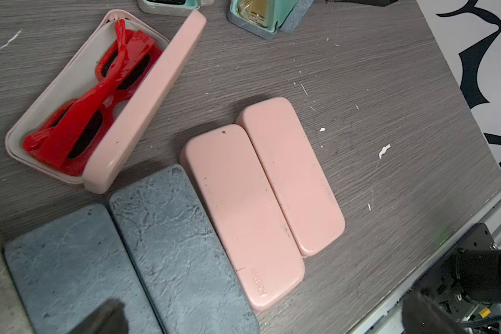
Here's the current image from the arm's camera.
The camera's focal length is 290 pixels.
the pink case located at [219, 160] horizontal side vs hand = left
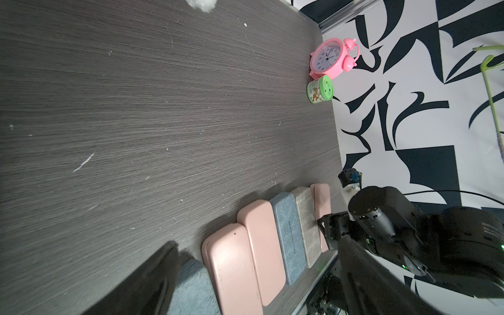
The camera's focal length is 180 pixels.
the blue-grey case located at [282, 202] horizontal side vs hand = right
